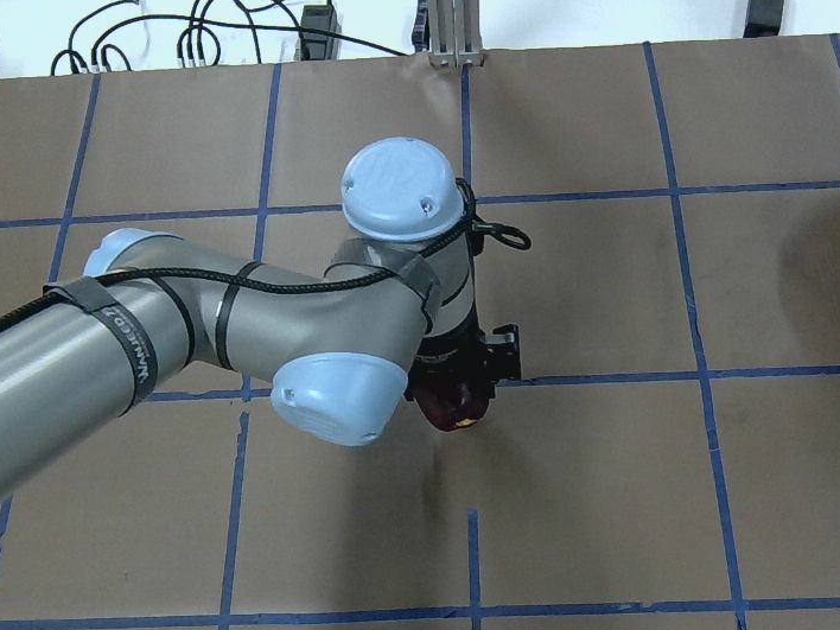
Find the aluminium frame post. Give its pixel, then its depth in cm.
(456, 40), 103.0 cm
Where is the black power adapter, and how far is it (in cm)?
(764, 16), 115.1 cm
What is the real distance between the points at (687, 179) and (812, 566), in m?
0.464
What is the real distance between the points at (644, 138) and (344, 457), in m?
0.529
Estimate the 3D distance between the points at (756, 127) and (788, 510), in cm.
47.9
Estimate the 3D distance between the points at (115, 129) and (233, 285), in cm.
66.9
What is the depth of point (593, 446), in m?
0.845
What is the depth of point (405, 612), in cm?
79.0
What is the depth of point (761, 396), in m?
0.863
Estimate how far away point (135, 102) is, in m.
1.083
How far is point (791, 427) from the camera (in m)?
0.844
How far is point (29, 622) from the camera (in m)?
0.804
